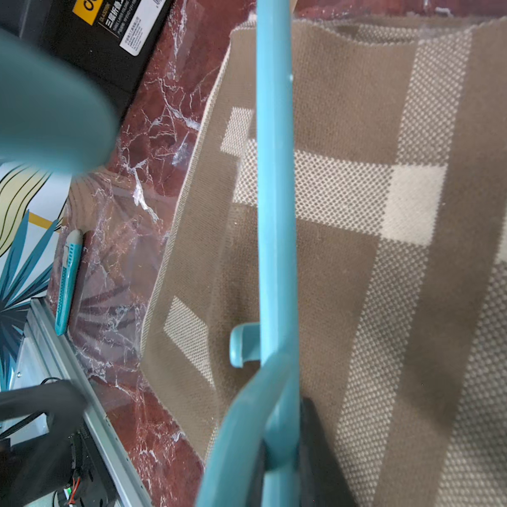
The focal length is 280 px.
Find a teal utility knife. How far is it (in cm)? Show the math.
Pixel: (69, 282)
Opposite edges: (57, 335), (77, 229)
Size in the image = √((77 - 57)² + (335 - 229)²) = 108 px
Physical size ≈ 16.0 cm
Depth = focal length · physical size / size in the image = 280 · 16.0 / 108 = 41.5 cm
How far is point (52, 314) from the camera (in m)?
0.502
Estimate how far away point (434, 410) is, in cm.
11.8
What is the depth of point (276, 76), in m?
0.083
